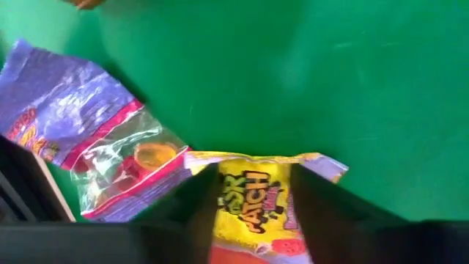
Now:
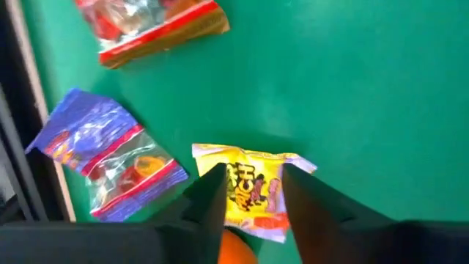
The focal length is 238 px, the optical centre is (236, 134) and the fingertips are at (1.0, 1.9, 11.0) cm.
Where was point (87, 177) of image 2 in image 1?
[72, 172]
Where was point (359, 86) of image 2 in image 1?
out of view
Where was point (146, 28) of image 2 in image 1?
out of view
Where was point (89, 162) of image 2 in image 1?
[71, 152]
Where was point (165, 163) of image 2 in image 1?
[176, 152]
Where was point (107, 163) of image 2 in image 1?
[96, 153]
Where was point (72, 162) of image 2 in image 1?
[47, 153]
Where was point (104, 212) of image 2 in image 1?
[99, 213]
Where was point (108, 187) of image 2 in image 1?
[102, 183]
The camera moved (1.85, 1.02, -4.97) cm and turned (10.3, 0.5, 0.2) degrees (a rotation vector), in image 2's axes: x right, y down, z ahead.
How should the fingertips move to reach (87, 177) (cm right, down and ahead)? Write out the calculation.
Same point in image 1: (72, 172)
Lens distortion: small
With the camera's turn undone = (72, 172) rotated by (-10.3, -0.5, -0.2) degrees = (61, 219)
Parallax in y = 219 - 177 = 42 px
Pixels from centre = 219 - 134 = 85 px
Depth = (focal length * move down - pixels from centre * move ahead) / parallax = (238 * 1.02 - 85 * (-4.97)) / 42 = (242.76 - (-422.45)) / 42 = 665.21 / 42 = 15.8 cm
Right of the camera = (x - centre x) * depth / focal length = (87 - 236) * 15.8 / 238 = -9.9 cm
Down from the camera = (y - centre y) * depth / focal length = (177 - 134) * 15.8 / 238 = 2.9 cm
From the fingertips = (right, down, depth) - fingertips = (-9.9, 2.9, 15.8) - (1.0, 1.9, 11.0) = (-10.9, 1.0, 4.8) cm
Between the fingers? no
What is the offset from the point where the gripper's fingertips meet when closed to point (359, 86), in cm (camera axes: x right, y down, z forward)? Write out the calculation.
Same point in image 1: out of view, so can't triangulate
Estimated depth ≈ 13.1 cm
Right of the camera = (x - centre x) * depth / focal length = (359 - 236) * 13.1 / 238 = 6.8 cm
Down from the camera = (y - centre y) * depth / focal length = (86 - 134) * 13.1 / 238 = -2.6 cm
From the fingertips = (right, down, depth) - fingertips = (6.8, -2.6, 13.1) - (1.0, 1.9, 11.0) = (5.8, -4.5, 2.1) cm
Between the fingers? no
